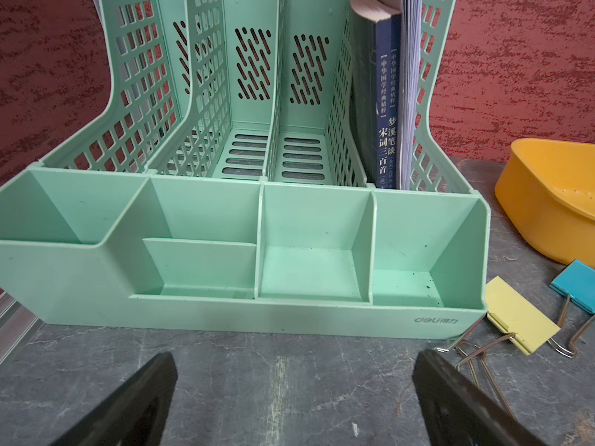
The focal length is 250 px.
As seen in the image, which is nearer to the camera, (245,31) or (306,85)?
(245,31)

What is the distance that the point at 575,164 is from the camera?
33.4cm

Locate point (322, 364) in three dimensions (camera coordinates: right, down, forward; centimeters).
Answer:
(1.8, 9.7, 18.4)

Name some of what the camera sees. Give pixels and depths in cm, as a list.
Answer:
- mint-green file organizer (211, 309): 17.2 cm
- storage box (559, 216): 24.8 cm
- bare grey table (288, 409): 16.4 cm
- yellow clip (520, 320): 19.9 cm

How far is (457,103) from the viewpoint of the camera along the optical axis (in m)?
0.383

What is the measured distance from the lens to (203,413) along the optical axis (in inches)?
6.27

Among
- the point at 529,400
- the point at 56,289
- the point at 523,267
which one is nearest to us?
the point at 56,289

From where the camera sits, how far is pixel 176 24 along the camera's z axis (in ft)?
0.933

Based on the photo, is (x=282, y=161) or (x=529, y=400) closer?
(x=529, y=400)

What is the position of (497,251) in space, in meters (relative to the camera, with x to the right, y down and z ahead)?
(0.216, 0.029, 0.273)

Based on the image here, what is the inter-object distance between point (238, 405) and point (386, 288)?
14.5cm

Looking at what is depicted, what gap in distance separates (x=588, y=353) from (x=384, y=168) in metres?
0.216

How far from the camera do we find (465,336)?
0.204 meters

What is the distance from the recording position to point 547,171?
1.112 feet

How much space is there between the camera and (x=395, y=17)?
14.2 cm

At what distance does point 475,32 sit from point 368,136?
281 mm

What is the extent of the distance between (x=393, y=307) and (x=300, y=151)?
0.867 feet

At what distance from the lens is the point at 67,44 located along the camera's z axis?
0.281m
